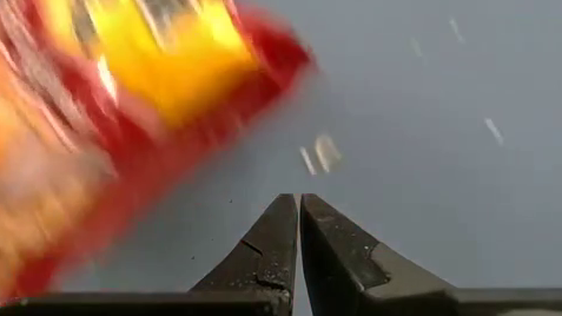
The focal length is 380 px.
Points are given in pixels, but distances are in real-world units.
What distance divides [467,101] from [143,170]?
12.4cm

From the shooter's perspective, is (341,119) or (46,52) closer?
(46,52)

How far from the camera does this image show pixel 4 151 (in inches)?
4.66

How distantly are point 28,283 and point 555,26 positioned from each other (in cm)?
21.2

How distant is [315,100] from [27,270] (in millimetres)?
118

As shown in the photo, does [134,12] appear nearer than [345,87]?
Yes

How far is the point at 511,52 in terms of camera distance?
15.3 cm

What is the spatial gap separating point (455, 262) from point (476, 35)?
0.090 meters

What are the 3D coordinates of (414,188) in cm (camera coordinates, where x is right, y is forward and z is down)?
(5.2, 15.1, 1.2)

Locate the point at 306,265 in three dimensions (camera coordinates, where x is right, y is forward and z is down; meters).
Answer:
(0.006, 0.095, 0.026)

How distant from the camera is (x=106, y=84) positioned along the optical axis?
115mm

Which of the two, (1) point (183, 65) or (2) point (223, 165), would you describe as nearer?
(1) point (183, 65)

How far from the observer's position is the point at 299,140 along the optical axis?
6.22 inches

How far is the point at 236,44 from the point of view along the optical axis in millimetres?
116

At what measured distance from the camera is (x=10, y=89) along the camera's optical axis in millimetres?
119

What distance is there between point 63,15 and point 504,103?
0.532ft

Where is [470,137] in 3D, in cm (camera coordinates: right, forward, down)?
(7.4, 15.1, -0.8)

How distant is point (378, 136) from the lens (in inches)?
6.10

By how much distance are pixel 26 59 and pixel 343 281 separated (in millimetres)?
119

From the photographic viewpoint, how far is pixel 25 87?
0.118 meters

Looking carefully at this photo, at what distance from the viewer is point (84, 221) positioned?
11.8cm
